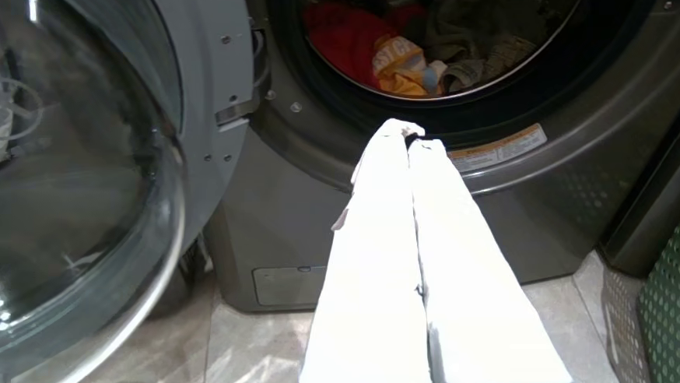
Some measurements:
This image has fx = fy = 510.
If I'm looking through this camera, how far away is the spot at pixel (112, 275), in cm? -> Its depth is about 49.9 cm.
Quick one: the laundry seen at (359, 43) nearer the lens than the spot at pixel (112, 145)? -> nope
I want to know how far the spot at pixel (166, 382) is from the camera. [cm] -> I'd say 78.1 cm.
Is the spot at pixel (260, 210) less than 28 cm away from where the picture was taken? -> nope
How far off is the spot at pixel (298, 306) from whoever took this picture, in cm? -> The camera is 83.4 cm from the spot at pixel (298, 306).
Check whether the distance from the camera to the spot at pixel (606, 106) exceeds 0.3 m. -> yep
